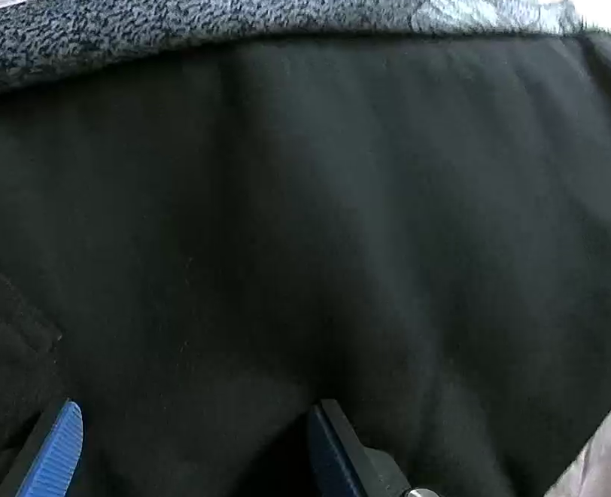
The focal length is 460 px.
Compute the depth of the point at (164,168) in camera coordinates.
0.125 metres
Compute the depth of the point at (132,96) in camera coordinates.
0.130 metres
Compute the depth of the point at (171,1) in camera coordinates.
0.132 metres
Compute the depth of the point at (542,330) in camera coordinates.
0.146 metres
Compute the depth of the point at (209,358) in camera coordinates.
0.113 metres
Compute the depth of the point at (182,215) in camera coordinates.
0.122 metres
